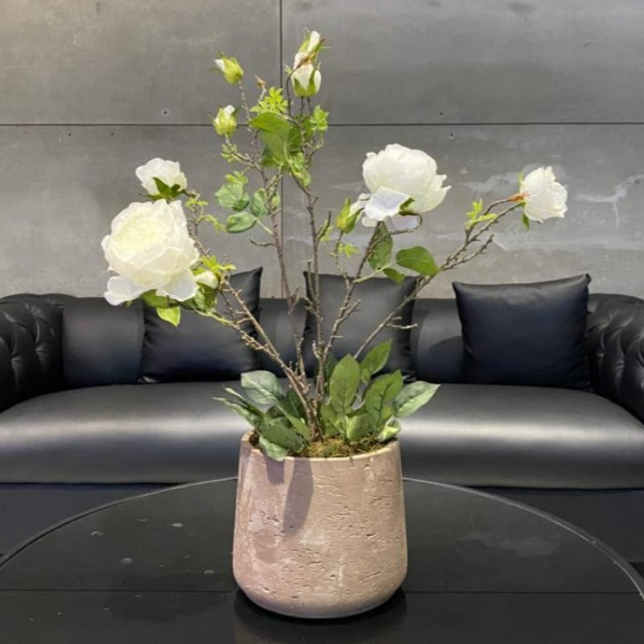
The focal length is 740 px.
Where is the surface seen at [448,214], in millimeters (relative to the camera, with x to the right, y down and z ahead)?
(578, -490, 3395)

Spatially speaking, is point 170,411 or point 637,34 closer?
point 170,411

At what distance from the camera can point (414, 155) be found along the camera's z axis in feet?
2.80

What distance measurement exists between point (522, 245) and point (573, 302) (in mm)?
672

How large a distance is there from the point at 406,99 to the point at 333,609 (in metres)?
2.77

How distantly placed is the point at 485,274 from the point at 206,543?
241 centimetres

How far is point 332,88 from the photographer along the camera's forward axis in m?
3.36

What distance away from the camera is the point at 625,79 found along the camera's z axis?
11.0 feet

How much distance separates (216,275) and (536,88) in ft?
9.32

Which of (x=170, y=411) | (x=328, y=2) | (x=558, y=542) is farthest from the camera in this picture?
(x=328, y=2)

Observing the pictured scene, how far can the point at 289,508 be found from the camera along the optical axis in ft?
3.23

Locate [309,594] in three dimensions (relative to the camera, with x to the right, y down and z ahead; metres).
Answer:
(-0.02, 0.36, 0.99)

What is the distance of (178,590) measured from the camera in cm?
111

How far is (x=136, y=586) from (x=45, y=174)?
106 inches

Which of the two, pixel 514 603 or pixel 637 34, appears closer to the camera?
pixel 514 603

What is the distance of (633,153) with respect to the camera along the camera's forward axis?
11.0 feet

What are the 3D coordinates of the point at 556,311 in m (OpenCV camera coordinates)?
(0.87, -0.04, 2.75)

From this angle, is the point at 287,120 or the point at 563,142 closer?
the point at 287,120

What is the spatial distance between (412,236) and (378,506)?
2.47m

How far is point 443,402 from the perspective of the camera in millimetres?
2467

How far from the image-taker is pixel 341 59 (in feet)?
11.0

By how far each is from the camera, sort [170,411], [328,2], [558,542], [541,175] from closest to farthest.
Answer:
[541,175], [558,542], [170,411], [328,2]

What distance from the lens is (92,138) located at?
341cm
